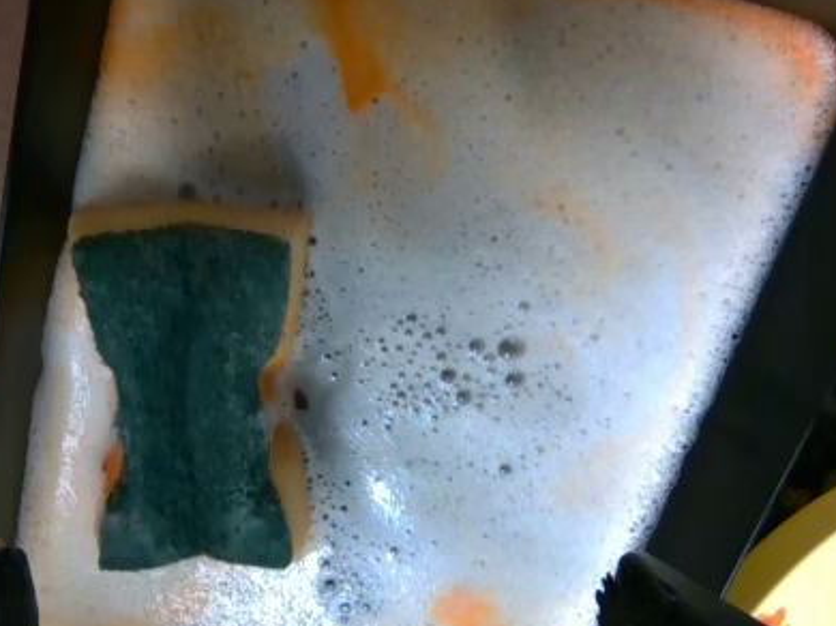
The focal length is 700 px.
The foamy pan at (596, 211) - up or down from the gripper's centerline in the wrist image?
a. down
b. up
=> b
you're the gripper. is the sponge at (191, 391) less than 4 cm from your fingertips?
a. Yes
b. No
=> b
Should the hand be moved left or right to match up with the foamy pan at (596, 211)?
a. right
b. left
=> a
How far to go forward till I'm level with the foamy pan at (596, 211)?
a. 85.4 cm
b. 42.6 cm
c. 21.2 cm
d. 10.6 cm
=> d
